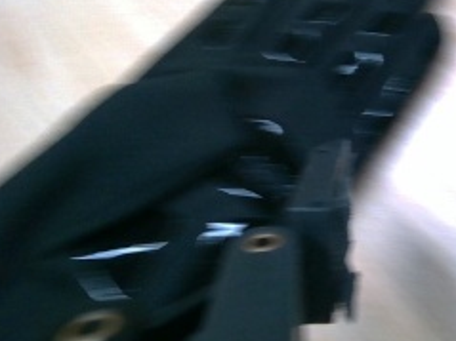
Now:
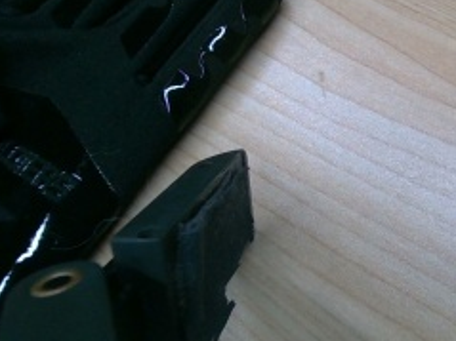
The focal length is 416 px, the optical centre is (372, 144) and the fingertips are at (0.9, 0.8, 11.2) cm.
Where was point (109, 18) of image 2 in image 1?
[316, 59]
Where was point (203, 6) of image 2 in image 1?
[386, 52]
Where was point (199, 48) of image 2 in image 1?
[383, 89]
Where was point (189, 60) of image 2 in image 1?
[376, 98]
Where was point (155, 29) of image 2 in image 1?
[349, 71]
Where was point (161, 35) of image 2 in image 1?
[354, 75]
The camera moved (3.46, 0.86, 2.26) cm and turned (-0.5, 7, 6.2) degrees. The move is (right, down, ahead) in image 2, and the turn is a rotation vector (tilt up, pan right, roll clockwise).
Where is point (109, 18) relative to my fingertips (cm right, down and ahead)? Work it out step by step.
Same point in image 1: (316, 59)
Lens distortion: small
Without the rotation = (316, 59) rotated by (0.5, -7, -6.2) degrees = (254, 62)
Shift in x = 254 − 109 = 145 px
Pixels from centre = 254 − 372 = -118 px
Depth = (focal length × move right − pixels from centre × move ahead) ÷ shift = (416 × 3.46 − (-118) × 2.26) ÷ 145 = (1439.36 − (-266.68)) ÷ 145 = 1706.04 ÷ 145 = 11.8 cm
Right of the camera = (x − centre x) × depth ÷ focal length = (109 − 372) × 11.8 ÷ 416 = -7.5 cm
Down from the camera = (y − centre y) × depth ÷ focal length = (18 − 144) × 11.8 ÷ 416 = -3.6 cm
From the fingertips = (right, down, depth) − fingertips = (-7.5, -3.6, 11.8) − (0.9, 0.8, 11.2) = (-8.4, -4.4, 0.6) cm
Would closing now pinch that exact spot? no
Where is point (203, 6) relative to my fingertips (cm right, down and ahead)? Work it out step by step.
Same point in image 1: (386, 52)
Lens distortion: small
Without the rotation = (386, 52) rotated by (0.5, -7, -6.2) degrees = (325, 50)
Shift in x = 325 − 203 = 122 px
Pixels from centre = 325 − 372 = -47 px
Depth = (focal length × move right − pixels from centre × move ahead) ÷ shift = (416 × 3.46 − (-47) × 2.26) ÷ 122 = (1439.36 − (-106.22)) ÷ 122 = 1545.58 ÷ 122 = 12.7 cm
Right of the camera = (x − centre x) × depth ÷ focal length = (203 − 372) × 12.7 ÷ 416 = -5.2 cm
Down from the camera = (y − centre y) × depth ÷ focal length = (6 − 144) × 12.7 ÷ 416 = -4.2 cm
From the fingertips = (right, down, depth) − fingertips = (-5.2, -4.2, 12.7) − (0.9, 0.8, 11.2) = (-6.1, -5.0, 1.5) cm
Would closing now pinch that exact spot? no
